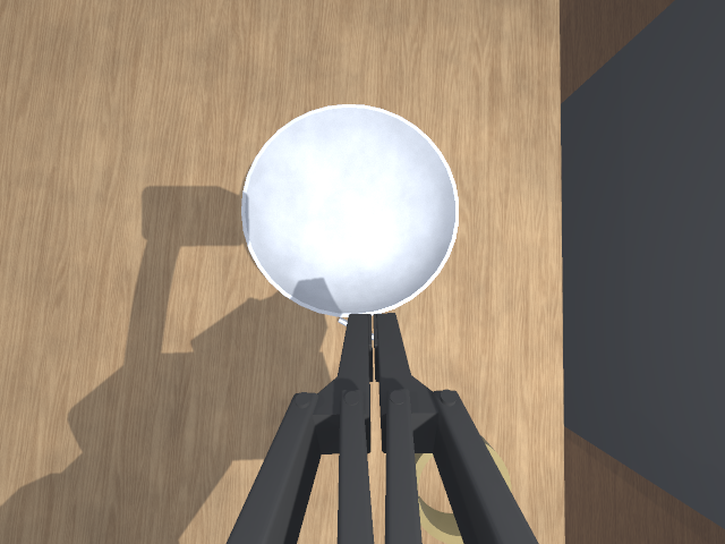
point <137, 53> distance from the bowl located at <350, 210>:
0.280 m
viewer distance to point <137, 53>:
0.278 m
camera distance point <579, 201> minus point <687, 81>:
0.191 m
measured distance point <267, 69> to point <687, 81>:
0.629 m
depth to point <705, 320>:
0.379 m
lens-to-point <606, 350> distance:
0.523 m
